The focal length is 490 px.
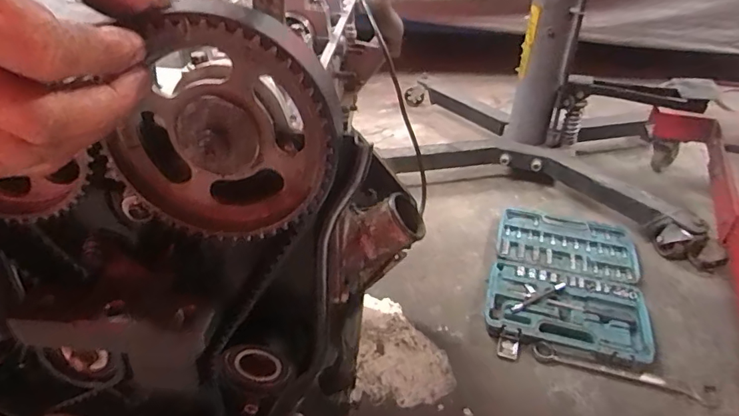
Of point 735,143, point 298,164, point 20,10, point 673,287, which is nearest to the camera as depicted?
point 20,10

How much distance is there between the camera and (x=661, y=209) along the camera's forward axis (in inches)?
42.20

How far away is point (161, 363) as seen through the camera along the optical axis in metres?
0.315

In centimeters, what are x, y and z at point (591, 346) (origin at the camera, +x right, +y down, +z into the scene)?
(37.9, 23.7, 83.7)

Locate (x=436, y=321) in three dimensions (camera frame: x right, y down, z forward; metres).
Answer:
(0.125, 0.212, 0.912)

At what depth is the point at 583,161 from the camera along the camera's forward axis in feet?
4.212

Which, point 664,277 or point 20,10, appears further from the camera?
point 664,277

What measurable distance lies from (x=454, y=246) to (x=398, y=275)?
169 millimetres

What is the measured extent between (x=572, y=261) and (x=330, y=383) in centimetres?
74.7

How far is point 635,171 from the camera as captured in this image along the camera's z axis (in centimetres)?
149.9

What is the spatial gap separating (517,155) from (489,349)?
25.40 inches

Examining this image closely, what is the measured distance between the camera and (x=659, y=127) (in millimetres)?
1365

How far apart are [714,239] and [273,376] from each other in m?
1.081

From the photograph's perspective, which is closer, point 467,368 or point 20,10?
point 20,10

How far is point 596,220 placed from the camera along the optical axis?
118.8cm

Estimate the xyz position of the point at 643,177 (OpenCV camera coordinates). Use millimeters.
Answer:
(828, -92, 1480)

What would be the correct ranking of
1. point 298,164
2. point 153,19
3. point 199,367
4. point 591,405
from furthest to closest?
point 591,405 → point 199,367 → point 298,164 → point 153,19

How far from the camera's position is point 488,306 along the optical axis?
917 mm

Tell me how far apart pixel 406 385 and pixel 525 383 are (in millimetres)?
198

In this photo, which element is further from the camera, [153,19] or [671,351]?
[671,351]

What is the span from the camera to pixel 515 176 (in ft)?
4.465

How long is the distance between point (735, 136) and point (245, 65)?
4.728ft

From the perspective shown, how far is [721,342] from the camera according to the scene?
35.40 inches
